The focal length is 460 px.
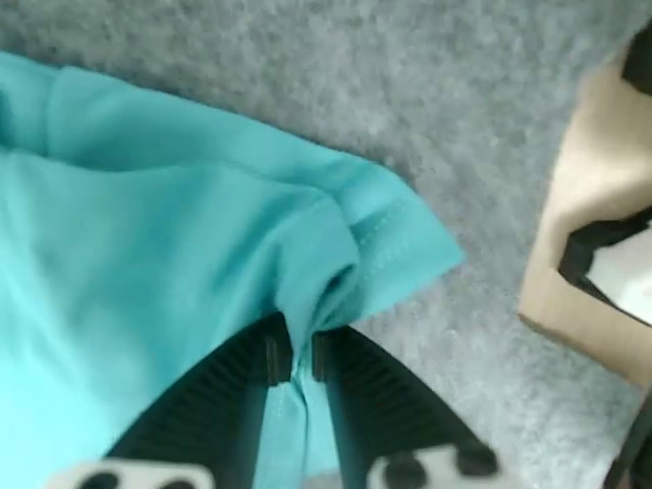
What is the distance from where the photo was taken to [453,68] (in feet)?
0.333

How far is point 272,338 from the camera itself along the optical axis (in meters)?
0.117

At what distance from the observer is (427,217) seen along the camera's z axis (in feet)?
0.373

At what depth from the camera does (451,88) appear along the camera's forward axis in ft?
0.340

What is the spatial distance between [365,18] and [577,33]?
46mm

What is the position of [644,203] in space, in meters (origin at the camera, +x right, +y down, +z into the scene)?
(0.085, -0.011, 0.123)

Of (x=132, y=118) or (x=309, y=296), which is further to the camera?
(x=309, y=296)

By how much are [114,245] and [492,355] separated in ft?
0.381

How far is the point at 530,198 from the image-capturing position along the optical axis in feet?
0.390

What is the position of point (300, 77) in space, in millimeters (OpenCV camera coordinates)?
(-5, -37, 101)

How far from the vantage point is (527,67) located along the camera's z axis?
4.02 inches

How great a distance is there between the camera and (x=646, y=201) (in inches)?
4.83

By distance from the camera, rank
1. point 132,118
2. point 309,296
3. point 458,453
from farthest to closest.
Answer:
1. point 309,296
2. point 132,118
3. point 458,453

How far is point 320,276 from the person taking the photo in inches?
4.53

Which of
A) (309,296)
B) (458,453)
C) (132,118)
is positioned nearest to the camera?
(458,453)

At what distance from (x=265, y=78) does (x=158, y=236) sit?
0.045 metres

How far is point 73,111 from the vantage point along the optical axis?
0.095 metres

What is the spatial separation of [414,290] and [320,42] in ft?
0.235

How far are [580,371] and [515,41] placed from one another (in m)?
0.111

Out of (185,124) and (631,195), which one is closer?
(185,124)

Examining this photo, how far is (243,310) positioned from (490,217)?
6.9 centimetres

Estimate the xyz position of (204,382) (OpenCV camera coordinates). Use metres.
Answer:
(-0.026, 0.030, 0.100)

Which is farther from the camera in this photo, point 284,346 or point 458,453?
point 284,346
